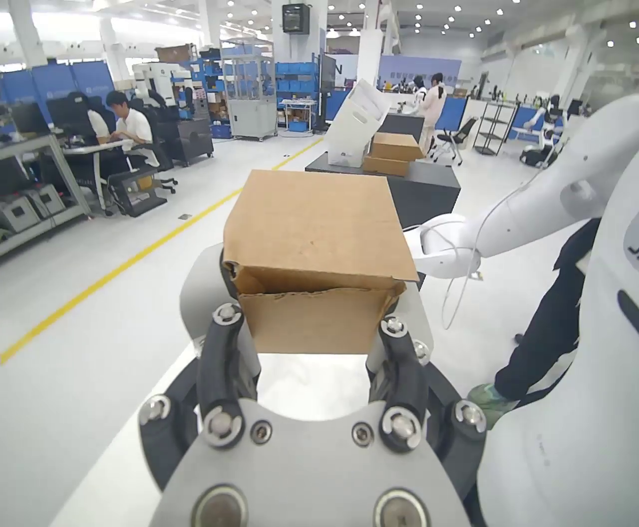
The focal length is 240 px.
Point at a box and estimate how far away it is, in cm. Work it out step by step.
Position in the image: (318, 257)
Endpoints: (223, 260), (413, 264)
Size in the image = sqrt((413 - 223)**2 + (264 - 260)**2) = 190 px
Physical size ~ 7.9 cm
Depth = focal length * physical size / size in the image = 240 * 7.9 / 190 = 10.0 cm
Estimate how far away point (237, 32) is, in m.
6.10
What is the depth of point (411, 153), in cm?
109.3
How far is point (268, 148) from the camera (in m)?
5.35
